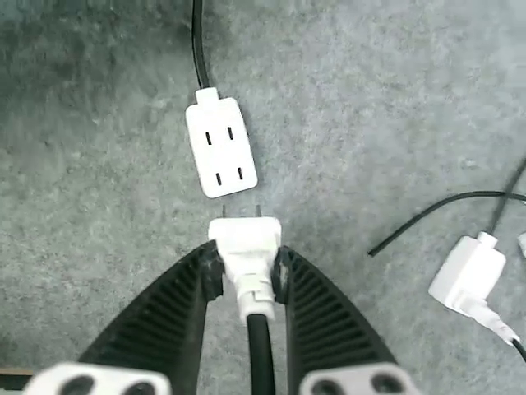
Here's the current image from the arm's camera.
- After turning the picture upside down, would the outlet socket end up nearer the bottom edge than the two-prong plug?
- yes
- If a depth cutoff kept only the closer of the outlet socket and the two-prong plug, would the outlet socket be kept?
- no
